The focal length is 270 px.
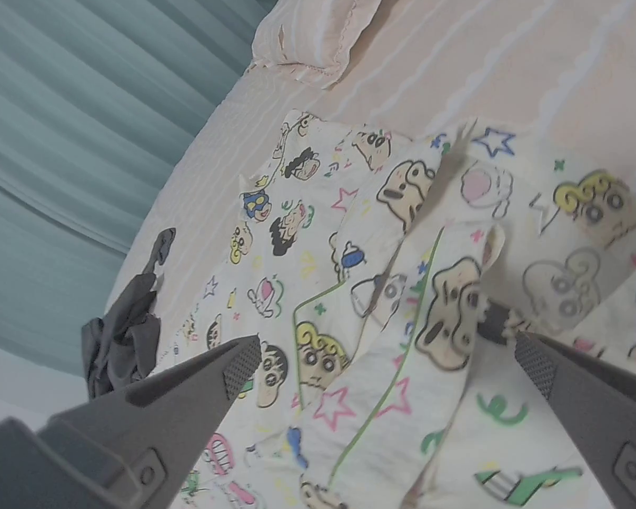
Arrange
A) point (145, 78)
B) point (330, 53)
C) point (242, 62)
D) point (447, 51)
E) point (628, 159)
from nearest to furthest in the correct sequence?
point (628, 159) → point (447, 51) → point (330, 53) → point (145, 78) → point (242, 62)

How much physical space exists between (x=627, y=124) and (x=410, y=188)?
14.3 cm

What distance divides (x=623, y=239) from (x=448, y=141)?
10.8cm

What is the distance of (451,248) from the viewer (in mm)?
136

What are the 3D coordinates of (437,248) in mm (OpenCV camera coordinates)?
(67, -2, 146)

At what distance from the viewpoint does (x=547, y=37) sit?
125 millimetres

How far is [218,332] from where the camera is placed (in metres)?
0.314

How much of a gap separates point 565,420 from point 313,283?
184mm

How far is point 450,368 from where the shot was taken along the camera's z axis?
0.117 metres

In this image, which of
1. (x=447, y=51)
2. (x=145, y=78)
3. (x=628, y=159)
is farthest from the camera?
(x=145, y=78)

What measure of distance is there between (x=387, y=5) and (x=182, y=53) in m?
1.250

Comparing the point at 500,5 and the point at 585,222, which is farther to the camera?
the point at 500,5

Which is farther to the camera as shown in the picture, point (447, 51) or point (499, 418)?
point (447, 51)

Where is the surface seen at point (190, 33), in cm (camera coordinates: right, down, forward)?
(-70.1, -103.4, 106.0)

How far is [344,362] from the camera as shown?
0.180 meters

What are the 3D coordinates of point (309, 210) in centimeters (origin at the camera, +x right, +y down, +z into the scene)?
(-0.8, -3.8, 23.8)

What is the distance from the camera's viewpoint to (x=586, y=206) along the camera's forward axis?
9.3cm

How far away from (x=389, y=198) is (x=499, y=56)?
168mm

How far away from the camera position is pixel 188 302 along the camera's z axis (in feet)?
1.391

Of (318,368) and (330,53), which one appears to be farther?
(330,53)

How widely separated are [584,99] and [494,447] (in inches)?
8.15

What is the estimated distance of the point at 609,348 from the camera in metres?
0.070

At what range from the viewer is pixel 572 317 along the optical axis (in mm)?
87
